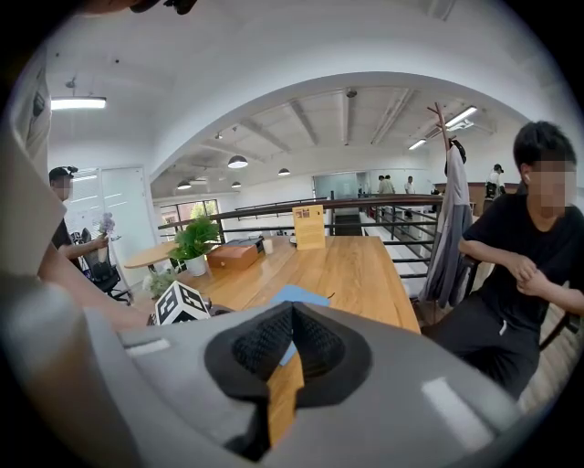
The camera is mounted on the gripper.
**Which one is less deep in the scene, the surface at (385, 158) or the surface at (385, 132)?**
the surface at (385, 132)

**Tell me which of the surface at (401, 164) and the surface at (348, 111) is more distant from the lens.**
the surface at (401, 164)

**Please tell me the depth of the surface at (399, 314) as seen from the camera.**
0.26 m

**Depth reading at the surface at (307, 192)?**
6.24 m

